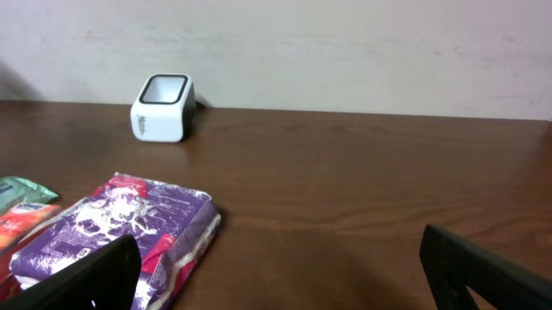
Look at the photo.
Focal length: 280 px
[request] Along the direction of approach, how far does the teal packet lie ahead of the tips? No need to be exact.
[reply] Measured along the approach axis, the fingertips are short of the teal packet by 20 centimeters.
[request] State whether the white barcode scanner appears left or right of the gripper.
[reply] To line up with the white barcode scanner, the gripper must shift left.
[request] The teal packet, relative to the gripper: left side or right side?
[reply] Aligning the TCP with the teal packet requires a shift to the left.
